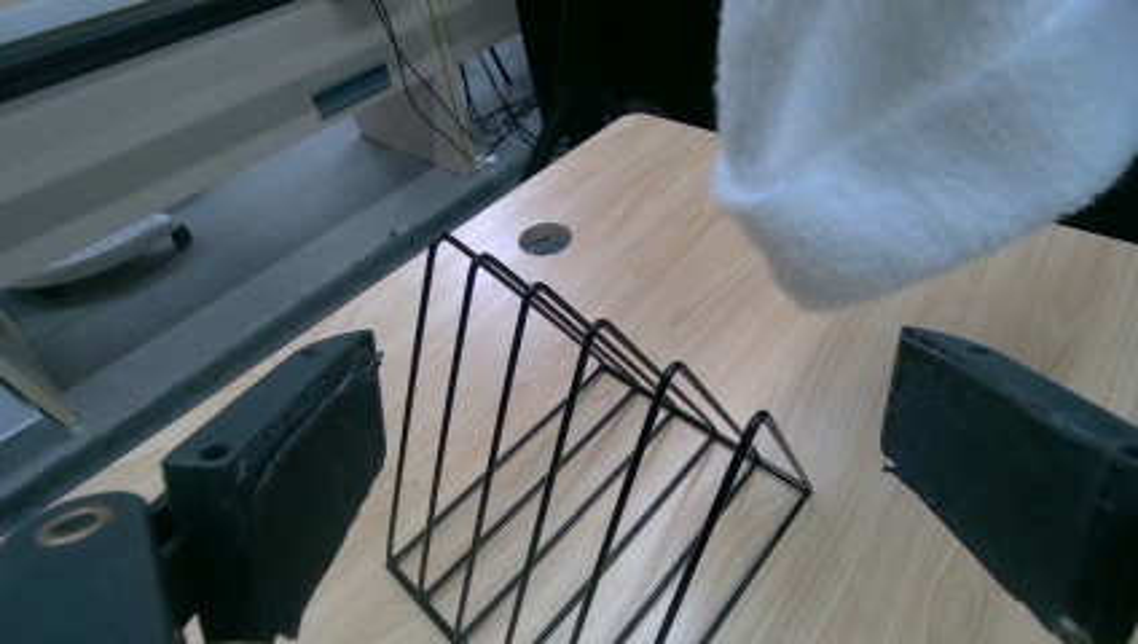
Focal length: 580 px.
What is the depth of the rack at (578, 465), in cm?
37.3
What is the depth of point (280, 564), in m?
0.07
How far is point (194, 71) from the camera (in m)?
1.13
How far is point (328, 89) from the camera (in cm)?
135.2
